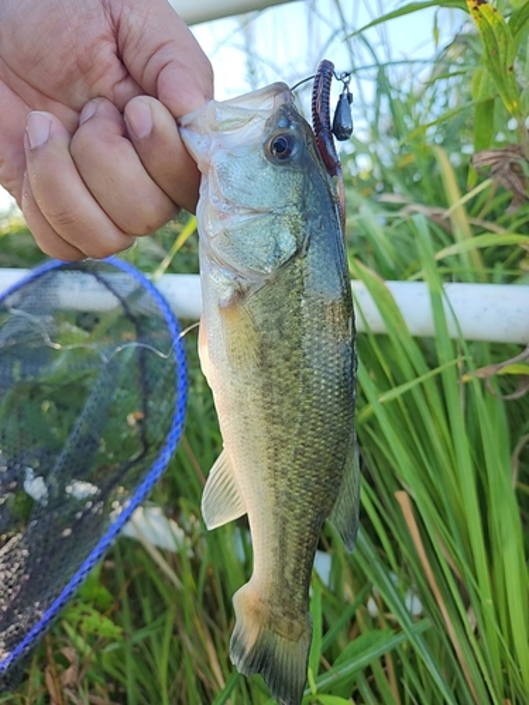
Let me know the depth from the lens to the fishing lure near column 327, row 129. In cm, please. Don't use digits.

thirty-seven centimetres

